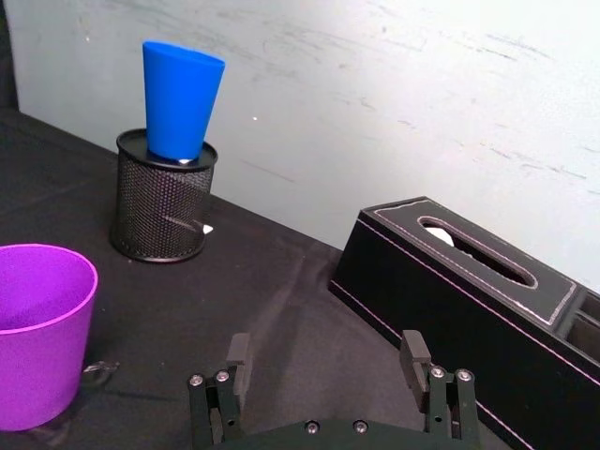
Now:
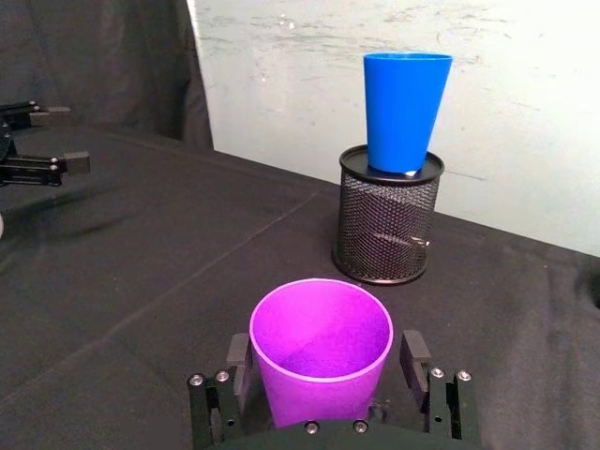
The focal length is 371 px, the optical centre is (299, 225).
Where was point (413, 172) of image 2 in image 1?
[187, 161]
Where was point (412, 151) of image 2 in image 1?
[188, 141]
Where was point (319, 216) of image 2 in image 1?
[110, 193]
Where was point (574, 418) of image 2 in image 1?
[276, 371]
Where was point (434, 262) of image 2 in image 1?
[211, 246]
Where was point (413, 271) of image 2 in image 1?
[186, 252]
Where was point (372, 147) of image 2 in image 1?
[151, 132]
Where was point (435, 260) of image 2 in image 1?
[212, 244]
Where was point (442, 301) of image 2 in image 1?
[206, 280]
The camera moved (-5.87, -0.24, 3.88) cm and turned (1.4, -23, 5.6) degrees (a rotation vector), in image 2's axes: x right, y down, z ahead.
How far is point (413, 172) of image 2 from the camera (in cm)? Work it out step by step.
Same point in image 1: (187, 161)
Lens distortion: small
With the camera's turn undone = (187, 161) rotated by (-1.4, 23, -5.6) degrees = (334, 176)
Shift in x = 334 − 413 = -79 px
Pixels from centre = 334 − 299 = 35 px
Depth = (focal length × move right − pixels from centre × move ahead) / shift = (371 × (-5.87) − 35 × 3.88) / (-79) = (-2177.77 − 135.8) / (-79) = -2313.57 / (-79) = 29.3 cm
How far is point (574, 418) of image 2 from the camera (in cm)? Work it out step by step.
Same point in image 1: (276, 371)
Lens distortion: small
With the camera's turn undone = (276, 371) rotated by (-1.4, 23, -5.6) degrees = (447, 386)
Shift in x = 447 − 574 = -127 px
Pixels from centre = 447 − 299 = 148 px
Depth = (focal length × move right − pixels from centre × move ahead) / shift = (371 × (-5.87) − 148 × 3.88) / (-127) = (-2177.77 − 574.24) / (-127) = -2752.01 / (-127) = 21.7 cm
